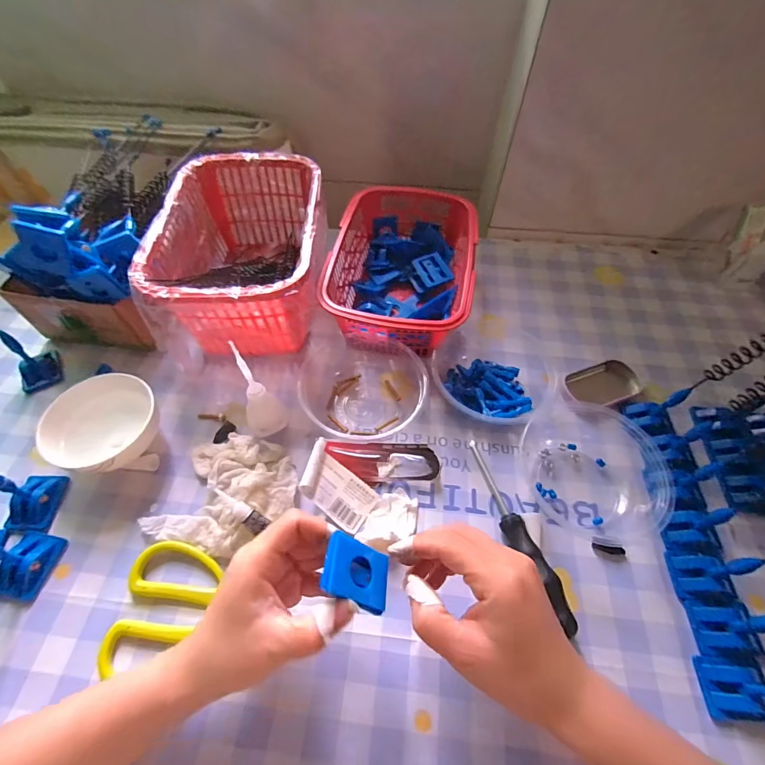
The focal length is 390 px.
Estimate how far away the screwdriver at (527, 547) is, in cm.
31.6
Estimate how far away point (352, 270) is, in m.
0.41
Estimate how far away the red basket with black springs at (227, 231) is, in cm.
42.3
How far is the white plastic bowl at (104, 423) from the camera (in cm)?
33.7
